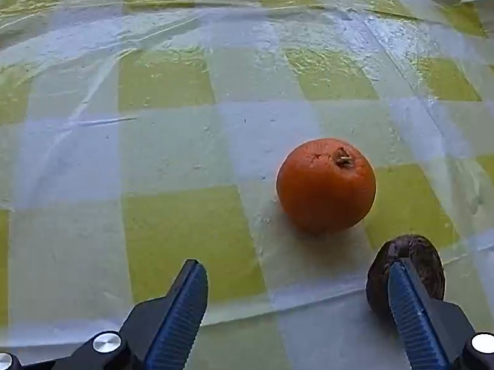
the orange est. width ... 4.4cm
the dark wrinkled fruit at [416, 247] → the orange at [325, 185] length ... 4.8cm
farther from viewpoint the yellow-green checked plastic cloth vs the orange ... the yellow-green checked plastic cloth
the dark wrinkled fruit distance from lens ... 16.0cm
